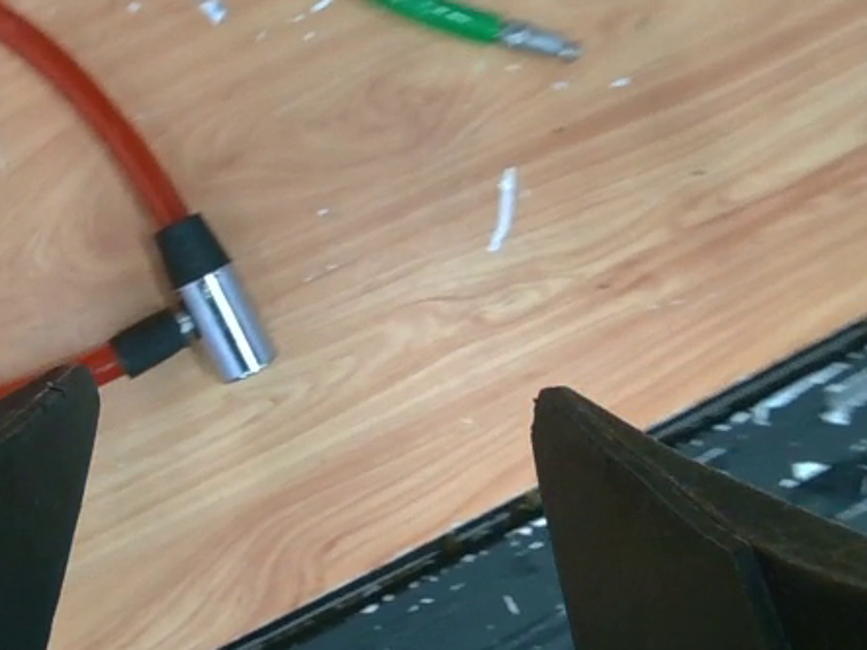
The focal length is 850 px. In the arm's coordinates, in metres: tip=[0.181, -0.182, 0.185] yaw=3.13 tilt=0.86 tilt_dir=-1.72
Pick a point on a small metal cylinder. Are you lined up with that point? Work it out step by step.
Small metal cylinder: pixel (229, 329)
Spot straight below the gripper: (250, 336)
Gap right in the picture ≈ -0.007 m
Gap up in the picture ≈ 0.002 m
Picture right, in the arm's axes = (cos(yaw), sin(yaw)) = (cos(3.13), sin(3.13)) = (-1.000, 0.012)
Picture up, in the arm's axes = (-sin(yaw), cos(yaw)) = (-0.012, -1.000)
Move = gap right * picture right + gap up * picture up = -0.007 * (-1.000, 0.012) + 0.002 * (-0.012, -1.000) = (0.007, -0.002) m
New position = tip + move = (0.181, -0.182) + (0.007, -0.002) = (0.188, -0.184) m
Length of the move = sqrt(0.007^2 + (-0.002)^2) = 0.007 m
Lined up (within 0.02 m)? 0.007 < 0.02, so yes
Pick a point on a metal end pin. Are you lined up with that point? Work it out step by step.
Metal end pin: pixel (523, 36)
Spot straight below the gripper: (250, 336)
Gap right in the picture ≈ 0.104 m
Gap up in the picture ≈ 0.115 m
Picture right, in the arm's axes = (cos(yaw), sin(yaw)) = (cos(3.13), sin(3.13)) = (-1.000, 0.012)
Picture up, in the arm's axes = (-sin(yaw), cos(yaw)) = (-0.012, -1.000)
Move = gap right * picture right + gap up * picture up = 0.104 * (-1.000, 0.012) + 0.115 * (-0.012, -1.000) = (-0.105, -0.114) m
New position = tip + move = (0.181, -0.182) + (-0.105, -0.114) = (0.076, -0.296) m
Length of the move = sqrt((-0.105)^2 + (-0.114)^2) = 0.155 m
Lined up (within 0.02 m)? 0.155 >= 0.02, so no
